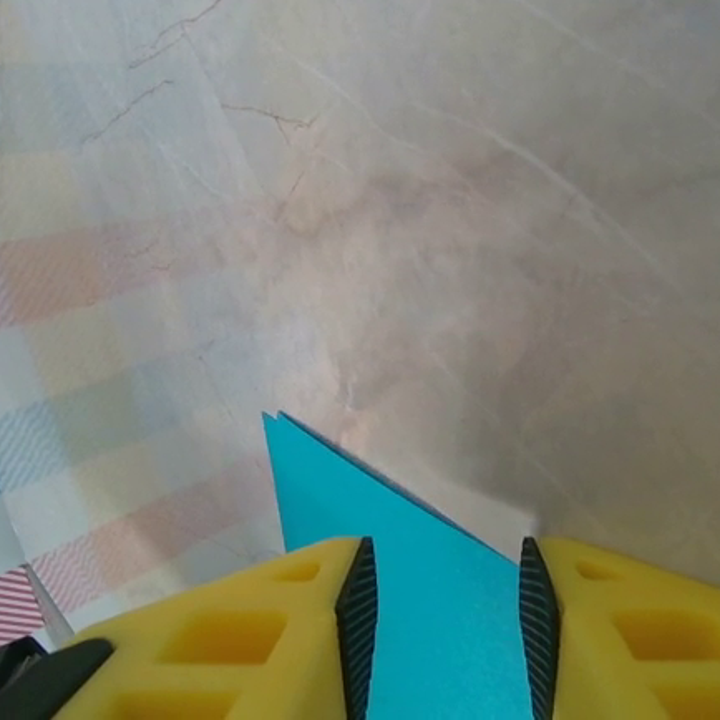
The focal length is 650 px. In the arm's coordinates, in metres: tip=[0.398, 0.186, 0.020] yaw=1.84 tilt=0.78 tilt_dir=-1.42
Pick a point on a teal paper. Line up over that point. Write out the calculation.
Teal paper: pixel (448, 661)
Where the gripper would land: (492, 537)
Error right in the image: about -0.011 m
Error up in the image: about -0.035 m
Image right, in the arm's axes = (cos(yaw), sin(yaw)) = (cos(1.84), sin(1.84)) = (-0.266, 0.964)
Image up, in the arm's axes = (-sin(yaw), cos(yaw)) = (-0.964, -0.266)
Move = error right * image right + error up * image up = -0.011 * (-0.266, 0.964) + (-0.035) * (-0.964, -0.266) = (0.037, -0.001) m
New position = tip + move = (0.398, 0.186) + (0.037, -0.001) = (0.435, 0.185) m
Length of the move = sqrt(0.037^2 + (-0.001)^2) = 0.037 m
Lined up before the move (within 0.02 m)? 0.037 >= 0.02, so no
